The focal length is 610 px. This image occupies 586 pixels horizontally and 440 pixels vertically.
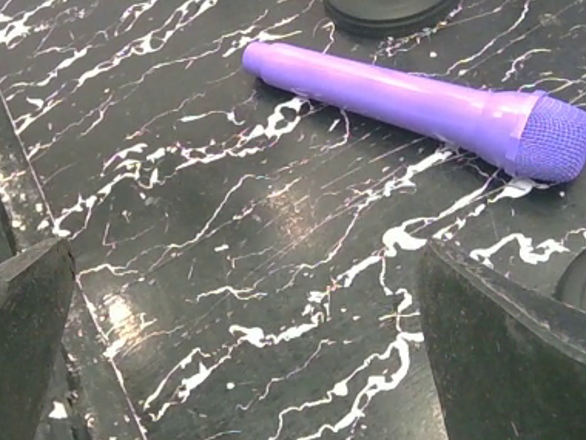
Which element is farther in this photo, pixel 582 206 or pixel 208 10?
pixel 208 10

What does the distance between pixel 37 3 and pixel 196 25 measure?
0.194 meters

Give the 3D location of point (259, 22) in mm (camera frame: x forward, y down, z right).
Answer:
(486, -162, -27)

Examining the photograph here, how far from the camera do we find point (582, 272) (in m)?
0.316

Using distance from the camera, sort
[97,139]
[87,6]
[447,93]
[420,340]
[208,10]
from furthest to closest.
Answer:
[87,6] → [208,10] → [97,139] → [447,93] → [420,340]

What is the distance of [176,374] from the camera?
13.53 inches

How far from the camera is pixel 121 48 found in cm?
50.7

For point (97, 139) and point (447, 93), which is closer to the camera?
point (447, 93)

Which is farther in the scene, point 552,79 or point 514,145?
point 552,79

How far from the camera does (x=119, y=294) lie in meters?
0.379

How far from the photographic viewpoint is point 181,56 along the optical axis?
48.5cm

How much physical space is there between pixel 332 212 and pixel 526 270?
0.373 feet

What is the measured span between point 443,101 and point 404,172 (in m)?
0.050

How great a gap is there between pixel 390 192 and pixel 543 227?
0.087 m

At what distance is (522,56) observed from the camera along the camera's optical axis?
1.347ft

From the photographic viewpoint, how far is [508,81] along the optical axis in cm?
40.2

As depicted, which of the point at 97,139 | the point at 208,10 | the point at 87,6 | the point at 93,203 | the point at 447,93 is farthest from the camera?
the point at 87,6

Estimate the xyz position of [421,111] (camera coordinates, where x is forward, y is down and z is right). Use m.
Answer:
(0.365, -0.065, 0.077)

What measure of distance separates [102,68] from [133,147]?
0.339ft

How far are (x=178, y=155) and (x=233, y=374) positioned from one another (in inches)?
6.57

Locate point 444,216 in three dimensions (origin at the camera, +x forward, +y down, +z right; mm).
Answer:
(360, -2, 88)

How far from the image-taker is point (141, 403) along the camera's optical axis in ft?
1.111

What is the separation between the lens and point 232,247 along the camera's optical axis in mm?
379
